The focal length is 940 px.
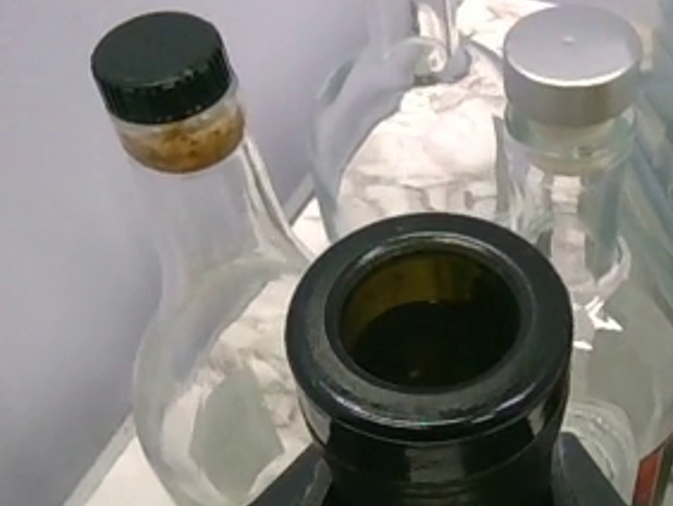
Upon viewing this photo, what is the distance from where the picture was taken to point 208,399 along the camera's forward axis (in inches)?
11.28

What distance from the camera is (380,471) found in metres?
0.099

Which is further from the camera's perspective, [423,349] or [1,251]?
[1,251]

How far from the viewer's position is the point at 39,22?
0.402 metres

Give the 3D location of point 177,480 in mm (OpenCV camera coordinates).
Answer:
(-49, 72, 300)

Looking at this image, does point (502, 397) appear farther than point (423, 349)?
No

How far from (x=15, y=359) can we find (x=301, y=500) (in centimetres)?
34.7

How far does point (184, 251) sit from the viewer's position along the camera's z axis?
25.3 cm

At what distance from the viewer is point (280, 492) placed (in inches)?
4.50

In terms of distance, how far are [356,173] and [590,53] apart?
0.150 meters

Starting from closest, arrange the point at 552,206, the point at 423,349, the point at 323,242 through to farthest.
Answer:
the point at 423,349, the point at 552,206, the point at 323,242

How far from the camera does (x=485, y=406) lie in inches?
3.67

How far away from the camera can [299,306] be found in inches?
4.10

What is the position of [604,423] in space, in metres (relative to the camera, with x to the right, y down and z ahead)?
(0.083, 0.052, 0.277)

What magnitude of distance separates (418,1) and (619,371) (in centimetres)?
14.2

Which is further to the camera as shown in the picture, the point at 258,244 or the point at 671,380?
the point at 671,380

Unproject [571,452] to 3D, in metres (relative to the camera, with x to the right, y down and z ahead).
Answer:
(0.032, 0.028, 0.125)

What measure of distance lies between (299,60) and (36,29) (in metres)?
0.210

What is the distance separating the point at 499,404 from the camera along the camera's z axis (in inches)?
3.68

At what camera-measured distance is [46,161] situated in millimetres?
423

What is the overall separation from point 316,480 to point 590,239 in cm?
16.2

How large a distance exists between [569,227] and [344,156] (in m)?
0.129

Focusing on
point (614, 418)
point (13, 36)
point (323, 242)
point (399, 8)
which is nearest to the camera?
point (614, 418)
